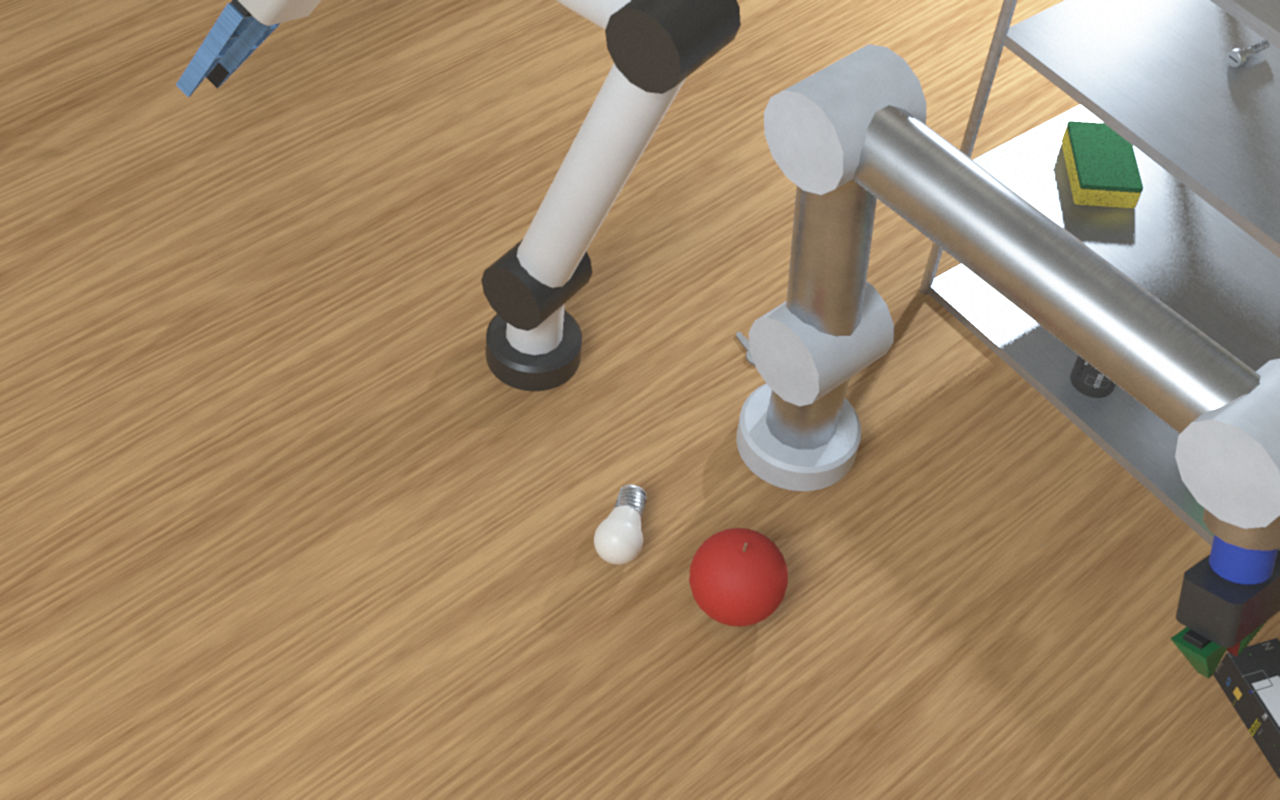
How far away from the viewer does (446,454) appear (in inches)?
63.08

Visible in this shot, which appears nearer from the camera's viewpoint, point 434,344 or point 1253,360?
point 1253,360

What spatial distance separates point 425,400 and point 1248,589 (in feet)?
2.480

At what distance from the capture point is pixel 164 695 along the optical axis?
1.422 meters

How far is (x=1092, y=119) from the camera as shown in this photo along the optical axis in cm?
171.4

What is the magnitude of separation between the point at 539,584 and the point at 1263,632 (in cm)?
64.0

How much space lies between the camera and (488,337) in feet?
5.425

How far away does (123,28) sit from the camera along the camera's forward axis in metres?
1.949

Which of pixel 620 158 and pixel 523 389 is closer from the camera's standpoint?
pixel 620 158

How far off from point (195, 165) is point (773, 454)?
2.270 ft

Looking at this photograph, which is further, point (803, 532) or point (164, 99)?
point (164, 99)

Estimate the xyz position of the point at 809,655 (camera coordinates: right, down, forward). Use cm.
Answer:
(14.5, 21.8, 149.4)

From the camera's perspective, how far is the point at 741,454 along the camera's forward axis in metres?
1.620

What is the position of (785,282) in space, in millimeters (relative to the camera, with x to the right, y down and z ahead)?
(148, -119, 1777)

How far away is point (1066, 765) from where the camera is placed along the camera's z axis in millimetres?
1446

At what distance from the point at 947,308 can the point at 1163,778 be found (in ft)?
1.745

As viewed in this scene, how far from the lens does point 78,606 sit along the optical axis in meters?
1.469
